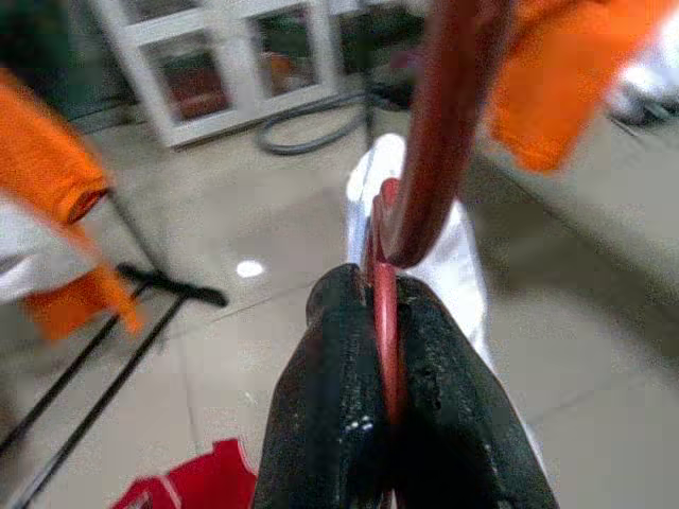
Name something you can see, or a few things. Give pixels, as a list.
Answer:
- red hanger (386,308)

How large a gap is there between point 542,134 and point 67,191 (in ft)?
2.343

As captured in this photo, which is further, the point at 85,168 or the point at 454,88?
the point at 85,168

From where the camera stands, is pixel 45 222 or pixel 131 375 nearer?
pixel 45 222

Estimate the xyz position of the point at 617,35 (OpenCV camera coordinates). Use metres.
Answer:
(0.291, -0.225, 0.441)

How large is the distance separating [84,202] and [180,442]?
53.2 cm

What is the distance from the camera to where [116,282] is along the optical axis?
2.760ft

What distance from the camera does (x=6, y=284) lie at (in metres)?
0.654

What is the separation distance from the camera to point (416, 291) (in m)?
0.076

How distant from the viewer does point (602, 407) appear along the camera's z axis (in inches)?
32.96

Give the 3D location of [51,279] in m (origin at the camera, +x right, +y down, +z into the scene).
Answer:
(-0.473, 0.046, 0.696)

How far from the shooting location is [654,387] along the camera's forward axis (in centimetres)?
84.8

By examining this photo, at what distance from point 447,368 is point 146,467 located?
1.012m

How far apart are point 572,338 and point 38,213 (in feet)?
3.433

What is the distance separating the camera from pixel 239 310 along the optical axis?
3.603ft

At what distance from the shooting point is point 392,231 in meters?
0.062

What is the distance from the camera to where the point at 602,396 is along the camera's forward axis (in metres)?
0.850

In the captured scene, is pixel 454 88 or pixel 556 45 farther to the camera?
pixel 556 45
